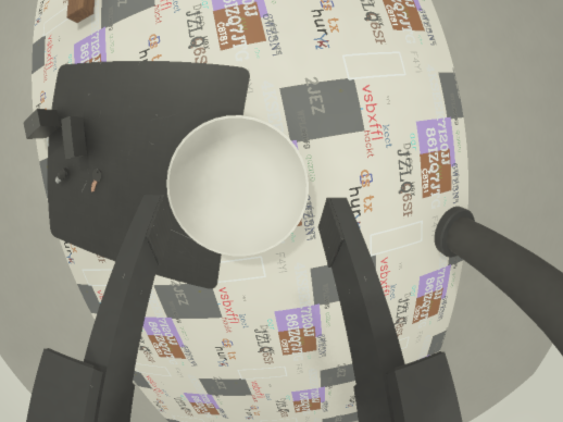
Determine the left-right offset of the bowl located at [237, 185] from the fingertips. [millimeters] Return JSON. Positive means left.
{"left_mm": 15}
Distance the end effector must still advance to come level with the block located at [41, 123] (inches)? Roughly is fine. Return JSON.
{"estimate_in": 9}
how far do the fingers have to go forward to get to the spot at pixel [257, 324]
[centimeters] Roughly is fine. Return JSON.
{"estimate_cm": 8}
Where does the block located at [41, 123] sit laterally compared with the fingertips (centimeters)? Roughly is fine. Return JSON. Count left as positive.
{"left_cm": 35}
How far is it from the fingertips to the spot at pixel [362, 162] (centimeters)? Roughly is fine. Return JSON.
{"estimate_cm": 28}
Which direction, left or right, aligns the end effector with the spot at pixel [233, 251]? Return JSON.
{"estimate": "left"}
